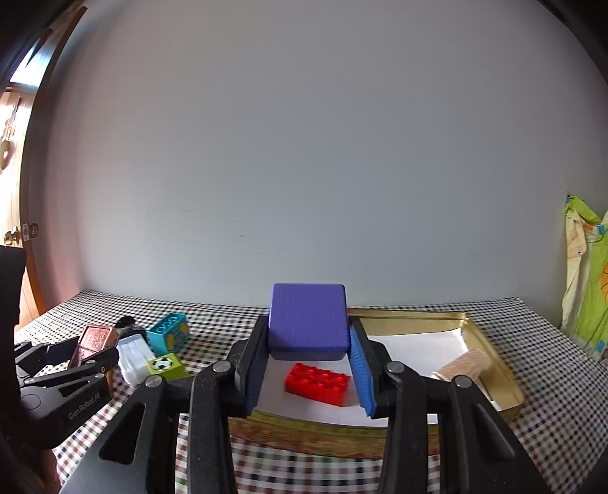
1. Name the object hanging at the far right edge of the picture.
colourful patterned cloth
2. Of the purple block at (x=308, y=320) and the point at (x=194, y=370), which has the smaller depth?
Looks like the purple block at (x=308, y=320).
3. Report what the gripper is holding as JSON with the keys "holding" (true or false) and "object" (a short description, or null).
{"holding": true, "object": "purple block"}
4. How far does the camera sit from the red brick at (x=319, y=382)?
Around 20.8cm.
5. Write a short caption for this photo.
Robot gripper above a checked tablecloth
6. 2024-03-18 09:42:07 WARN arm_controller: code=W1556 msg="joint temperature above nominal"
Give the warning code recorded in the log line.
W1556
